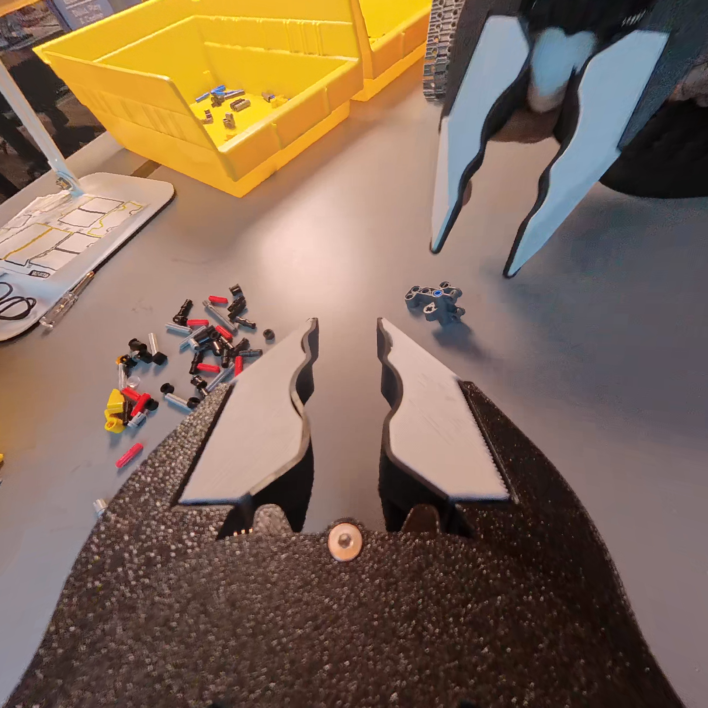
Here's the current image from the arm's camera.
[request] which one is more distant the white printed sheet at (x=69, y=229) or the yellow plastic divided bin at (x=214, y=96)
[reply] the yellow plastic divided bin
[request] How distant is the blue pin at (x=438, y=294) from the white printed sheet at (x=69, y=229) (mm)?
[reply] 370 mm
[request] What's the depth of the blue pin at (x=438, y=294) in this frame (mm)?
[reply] 188 mm
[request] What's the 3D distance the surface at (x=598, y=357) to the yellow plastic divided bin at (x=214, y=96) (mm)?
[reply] 562 mm
